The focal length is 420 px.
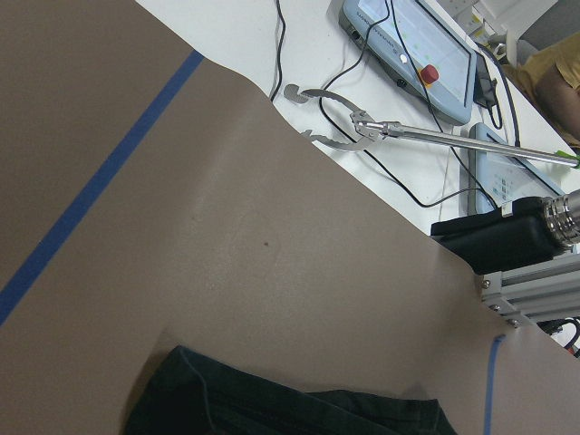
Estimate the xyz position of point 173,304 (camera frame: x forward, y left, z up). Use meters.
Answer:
(0.266, 0.074, -0.054)

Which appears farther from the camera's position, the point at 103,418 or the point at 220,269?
the point at 220,269

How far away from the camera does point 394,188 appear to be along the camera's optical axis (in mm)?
602

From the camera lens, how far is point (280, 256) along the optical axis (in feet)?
1.064

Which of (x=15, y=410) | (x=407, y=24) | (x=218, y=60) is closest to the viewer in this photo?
(x=15, y=410)

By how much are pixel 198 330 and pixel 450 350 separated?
25.3cm

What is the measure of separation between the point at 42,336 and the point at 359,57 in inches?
23.08

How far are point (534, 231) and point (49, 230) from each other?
41.9 cm

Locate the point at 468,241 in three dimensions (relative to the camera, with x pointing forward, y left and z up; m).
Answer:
(0.469, -0.198, -0.025)

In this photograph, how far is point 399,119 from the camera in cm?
66.3

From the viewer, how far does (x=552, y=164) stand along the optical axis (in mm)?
938

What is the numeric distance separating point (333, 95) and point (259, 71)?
10.6cm

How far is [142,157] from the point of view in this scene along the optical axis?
28.6 cm

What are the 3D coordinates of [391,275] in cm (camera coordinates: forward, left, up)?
(38.7, -9.3, -5.2)

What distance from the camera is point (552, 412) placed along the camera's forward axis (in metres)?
0.461

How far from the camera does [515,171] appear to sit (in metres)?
0.780

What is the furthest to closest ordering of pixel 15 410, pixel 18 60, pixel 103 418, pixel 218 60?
pixel 218 60 > pixel 18 60 > pixel 103 418 > pixel 15 410

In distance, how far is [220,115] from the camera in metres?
0.334

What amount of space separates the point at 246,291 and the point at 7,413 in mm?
150

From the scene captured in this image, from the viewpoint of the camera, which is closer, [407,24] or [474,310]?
[474,310]

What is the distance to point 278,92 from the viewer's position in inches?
20.91

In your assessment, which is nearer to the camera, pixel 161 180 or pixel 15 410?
pixel 15 410

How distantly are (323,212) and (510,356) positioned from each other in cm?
27.3
